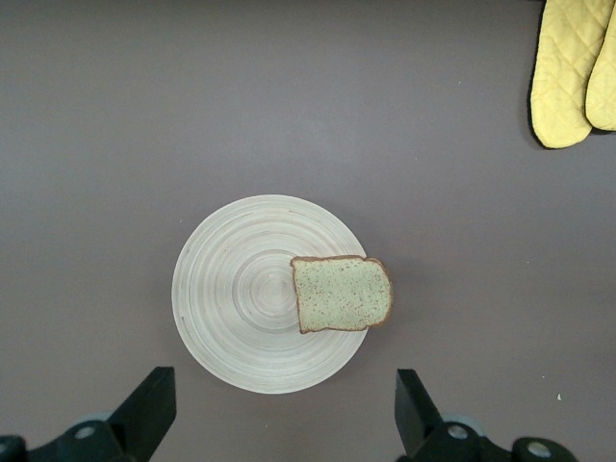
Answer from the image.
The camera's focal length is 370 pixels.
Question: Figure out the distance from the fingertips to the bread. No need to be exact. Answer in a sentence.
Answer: The gap from the gripper tips to the bread is around 0.38 m.

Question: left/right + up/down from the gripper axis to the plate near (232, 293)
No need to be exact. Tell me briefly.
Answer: Go 0.11 m to the left and 0.06 m down.

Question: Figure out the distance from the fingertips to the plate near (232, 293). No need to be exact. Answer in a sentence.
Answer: The gap from the gripper tips to the plate is around 0.42 m.

